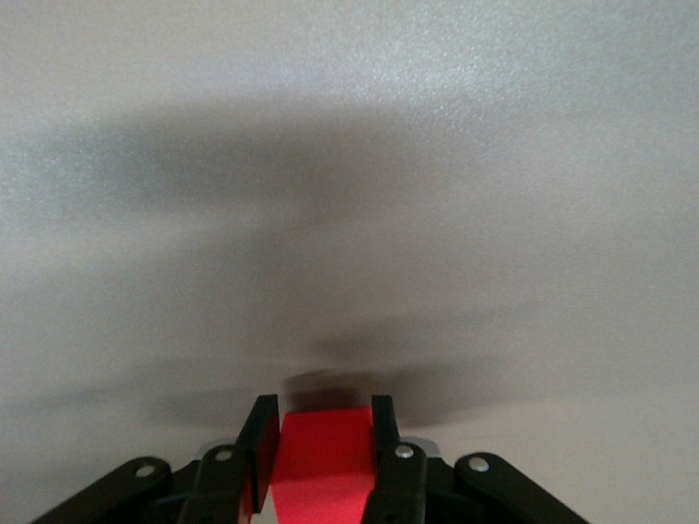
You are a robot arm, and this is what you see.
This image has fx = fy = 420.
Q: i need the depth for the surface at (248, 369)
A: 16.1 centimeters
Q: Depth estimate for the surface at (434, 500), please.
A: 10.5 centimeters
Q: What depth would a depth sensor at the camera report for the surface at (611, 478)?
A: 18.0 centimeters
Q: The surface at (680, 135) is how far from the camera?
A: 13.5 centimeters
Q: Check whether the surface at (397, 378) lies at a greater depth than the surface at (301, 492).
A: Yes
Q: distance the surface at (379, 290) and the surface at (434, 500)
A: 6.9 centimeters
